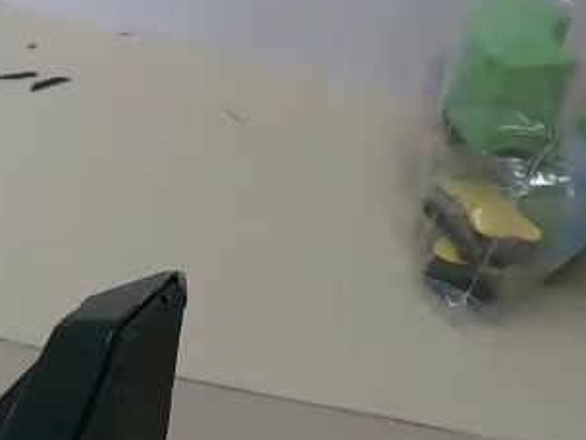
pixel (536, 137) camera depth (meters): 0.379
lens-to-pixel (132, 375) distance (meters): 0.078
pixel (486, 247) depth from viewpoint (meters): 0.374
